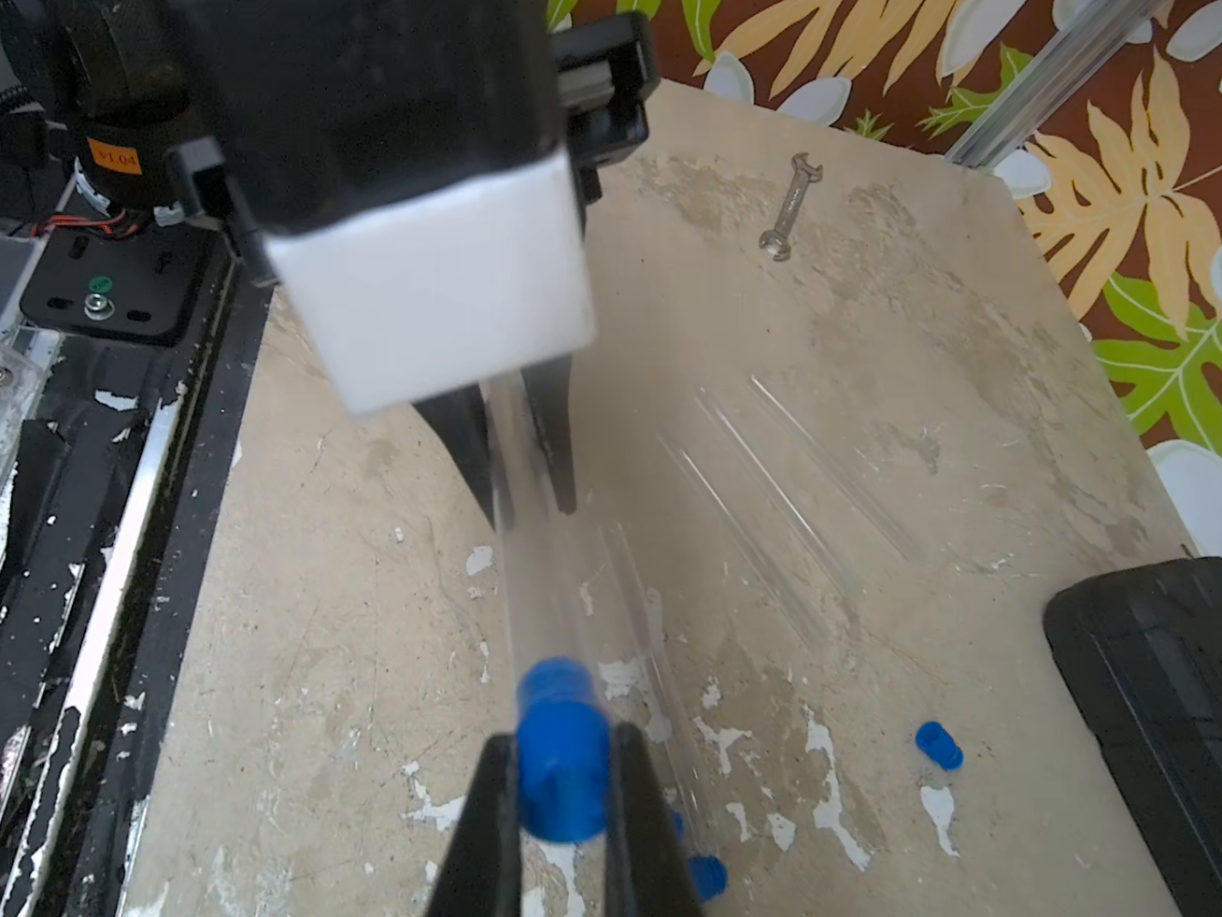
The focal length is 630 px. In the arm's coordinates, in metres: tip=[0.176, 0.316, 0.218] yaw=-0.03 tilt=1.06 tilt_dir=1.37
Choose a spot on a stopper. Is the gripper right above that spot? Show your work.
Stopper: pixel (560, 776)
Going straight down, the gripper lands at: (555, 771)
Gap right in the picture ≈ -0.003 m
Gap up in the picture ≈ -0.002 m
Picture right, in the arm's axes = (cos(yaw), sin(yaw)) = (cos(-0.03), sin(-0.03)) = (1.000, -0.030)
Picture up, in the arm's axes = (-sin(yaw), cos(yaw)) = (0.030, 1.000)
Move = gap right × picture right + gap up × picture up = -0.003 × (1.000, -0.030) + (-0.002) × (0.030, 1.000) = (-0.003, -0.002) m
Target = tip + move = (0.176, 0.316) + (-0.003, -0.002) = (0.173, 0.314) m
Distance to move = √((-0.003)² + (-0.002)²) = 0.004 m
Lined up (within 0.02 m)? 0.004 < 0.02, so yes
